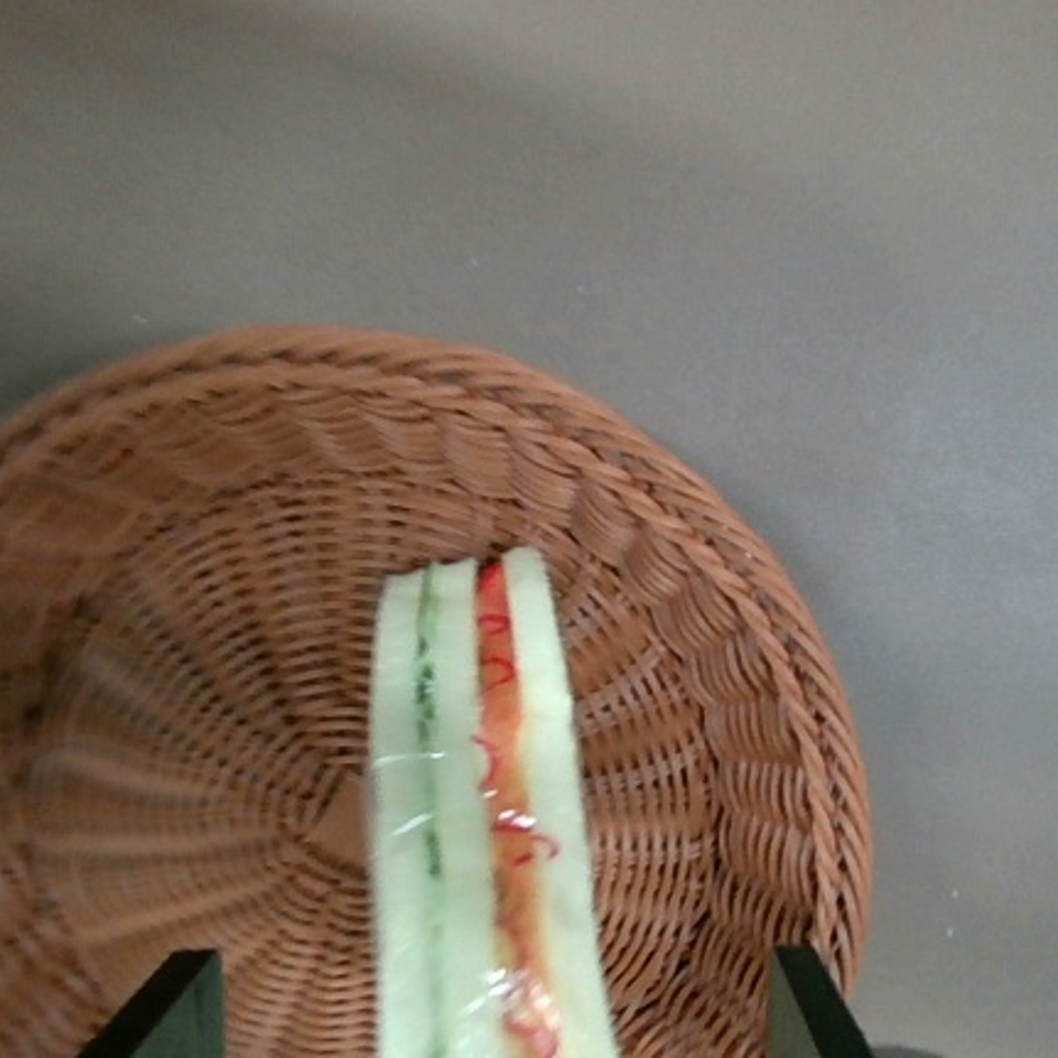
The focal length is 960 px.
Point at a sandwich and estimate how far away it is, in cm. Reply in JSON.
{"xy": [482, 838], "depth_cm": 21.6}
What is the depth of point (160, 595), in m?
0.281
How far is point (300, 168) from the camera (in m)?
0.278
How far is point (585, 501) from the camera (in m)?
0.259
